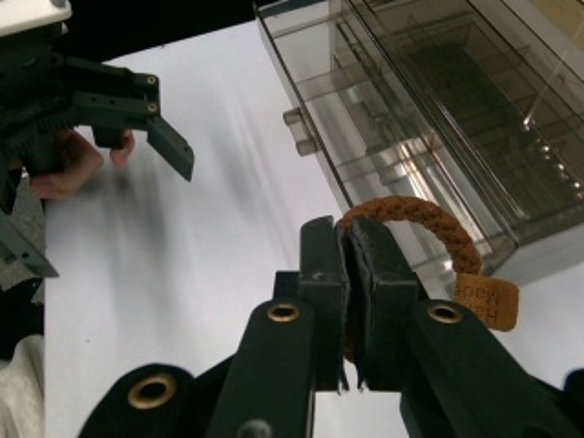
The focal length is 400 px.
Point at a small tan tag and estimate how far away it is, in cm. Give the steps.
Pixel: (484, 294)
Edge pixels: (455, 296), (518, 308)
Apparent size = sqrt((518 - 455)^2 + (308 - 296)^2) = 64 px
Real size: about 1.3 cm
Depth = focal length * real size / apparent size = 400 * 1.3 / 64 = 8.1 cm
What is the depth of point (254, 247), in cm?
30.4
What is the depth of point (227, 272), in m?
0.30
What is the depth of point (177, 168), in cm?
25.7
